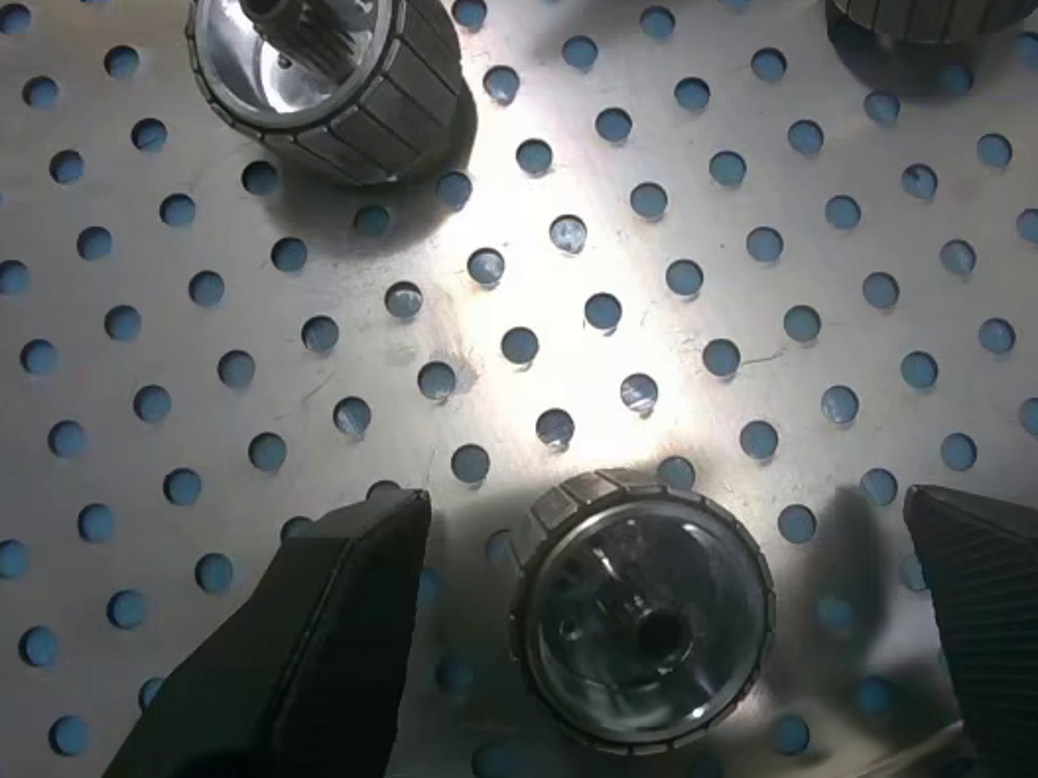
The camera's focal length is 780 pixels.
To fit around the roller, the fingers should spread 3.1cm.
